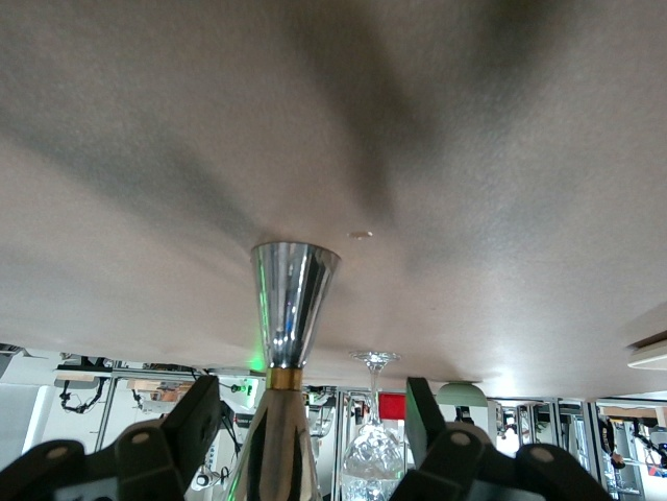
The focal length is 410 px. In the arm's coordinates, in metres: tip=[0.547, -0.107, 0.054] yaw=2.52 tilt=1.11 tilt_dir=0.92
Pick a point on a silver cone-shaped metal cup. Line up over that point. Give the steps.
Silver cone-shaped metal cup: at (274, 470)
Where the gripper would land: (311, 407)
Offset right in the picture ≈ -0.011 m
Offset up in the picture ≈ 0.013 m (measured parallel to the ground, though from here the point appears below the landing spot)
Picture right, in the arm's axes = (cos(yaw), sin(yaw)) = (cos(2.52), sin(2.52)) = (-0.813, 0.582)
Picture up, in the arm's axes = (-sin(yaw), cos(yaw)) = (-0.582, -0.813)
Move = offset right * picture right + offset up * picture up = -0.011 * (-0.813, 0.582) + 0.013 * (-0.582, -0.813) = (0.001, -0.017) m
Goal = tip + move = (0.547, -0.107) + (0.001, -0.017) = (0.548, -0.124) m
Length of the move = sqrt(0.001^2 + (-0.017)^2) = 0.017 m
Lined up to begin with (within 0.02 m)? 0.017 < 0.02, so yes
